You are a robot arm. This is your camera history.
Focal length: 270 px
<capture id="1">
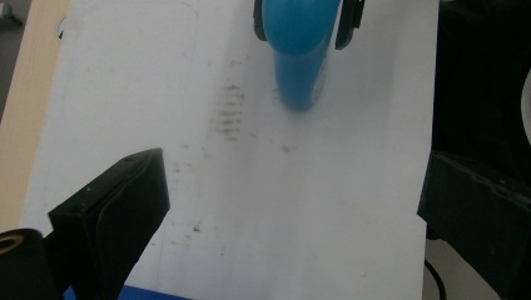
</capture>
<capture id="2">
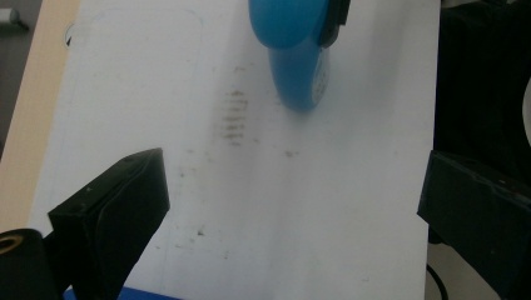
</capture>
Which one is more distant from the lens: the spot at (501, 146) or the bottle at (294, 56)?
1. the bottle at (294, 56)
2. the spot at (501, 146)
2
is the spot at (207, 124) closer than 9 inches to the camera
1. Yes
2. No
2
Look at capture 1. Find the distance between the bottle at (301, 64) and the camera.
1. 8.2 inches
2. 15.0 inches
1
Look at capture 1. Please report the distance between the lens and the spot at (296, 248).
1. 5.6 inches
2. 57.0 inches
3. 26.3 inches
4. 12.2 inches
4
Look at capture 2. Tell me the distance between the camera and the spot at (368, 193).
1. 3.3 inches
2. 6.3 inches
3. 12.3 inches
3
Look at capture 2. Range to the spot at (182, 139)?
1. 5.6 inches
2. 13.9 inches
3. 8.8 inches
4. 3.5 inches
2
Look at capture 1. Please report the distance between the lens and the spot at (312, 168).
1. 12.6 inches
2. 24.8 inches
1
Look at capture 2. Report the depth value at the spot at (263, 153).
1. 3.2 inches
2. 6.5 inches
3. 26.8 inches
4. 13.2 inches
4
